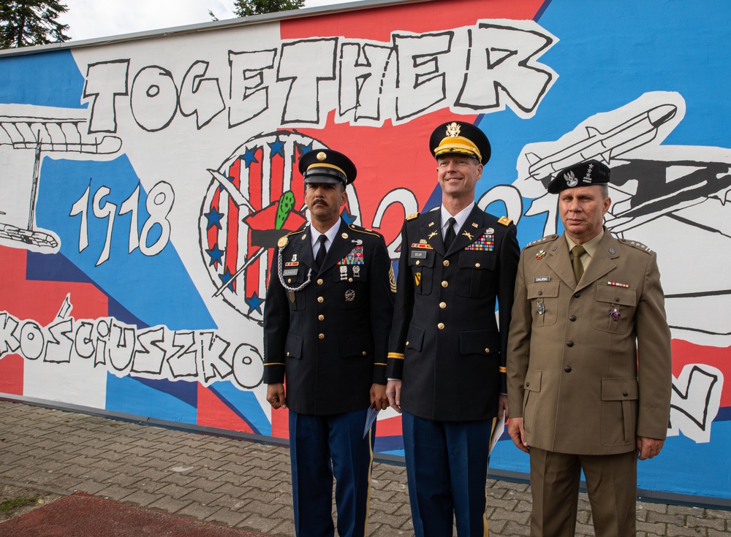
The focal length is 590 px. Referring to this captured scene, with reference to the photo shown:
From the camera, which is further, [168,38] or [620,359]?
[168,38]

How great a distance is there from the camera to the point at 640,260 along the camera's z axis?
2.40 meters

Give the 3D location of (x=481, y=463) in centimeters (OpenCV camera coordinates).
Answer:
(52, 88, 265)

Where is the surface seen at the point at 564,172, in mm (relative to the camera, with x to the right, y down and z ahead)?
(834, -404, 2469)

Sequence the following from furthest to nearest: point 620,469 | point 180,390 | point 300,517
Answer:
1. point 180,390
2. point 300,517
3. point 620,469

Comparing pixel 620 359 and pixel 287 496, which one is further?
pixel 287 496

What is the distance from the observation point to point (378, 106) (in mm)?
4766

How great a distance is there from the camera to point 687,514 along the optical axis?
3709 millimetres

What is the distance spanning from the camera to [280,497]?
399 cm

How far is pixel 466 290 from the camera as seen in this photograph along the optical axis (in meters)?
2.67

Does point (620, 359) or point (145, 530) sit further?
point (145, 530)

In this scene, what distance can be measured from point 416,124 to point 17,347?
185 inches

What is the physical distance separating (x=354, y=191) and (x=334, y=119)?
2.12 feet

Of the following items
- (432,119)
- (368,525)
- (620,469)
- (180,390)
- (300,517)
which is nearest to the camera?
(620,469)

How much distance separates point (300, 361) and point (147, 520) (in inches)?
62.0

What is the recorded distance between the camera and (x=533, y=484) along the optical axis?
248 cm

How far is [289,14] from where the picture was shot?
5012 mm

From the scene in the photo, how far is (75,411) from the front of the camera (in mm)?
5895

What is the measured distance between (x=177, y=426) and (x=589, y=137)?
14.0 feet

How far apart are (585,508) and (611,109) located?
266 cm

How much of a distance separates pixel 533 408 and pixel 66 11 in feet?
76.6

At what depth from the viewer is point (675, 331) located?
155 inches

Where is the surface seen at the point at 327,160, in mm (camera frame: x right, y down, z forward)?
(-198, -568, 3098)
